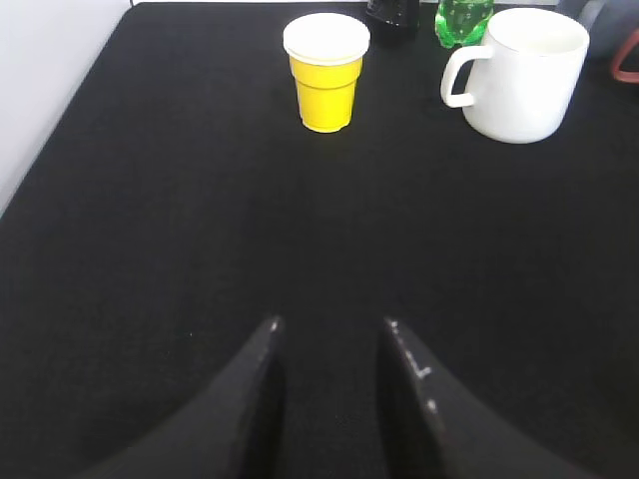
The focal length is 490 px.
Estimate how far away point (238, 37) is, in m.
0.57
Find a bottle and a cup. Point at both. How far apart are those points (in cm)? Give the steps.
Bottle: at (460, 19), depth ≈ 53.8 cm
Cup: at (324, 44), depth ≈ 43.5 cm
Offset across the image ≈ 16.2 cm
Depth offset = 53.8 − 43.5 = 10.3 cm
Straight-line distance = √(offset across the image² + depth offset²) = √(16.2² + 10.3²) = 19.2 cm
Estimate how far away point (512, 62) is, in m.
0.41
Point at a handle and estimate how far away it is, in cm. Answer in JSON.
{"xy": [482, 52], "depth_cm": 41.2}
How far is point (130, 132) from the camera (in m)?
0.46
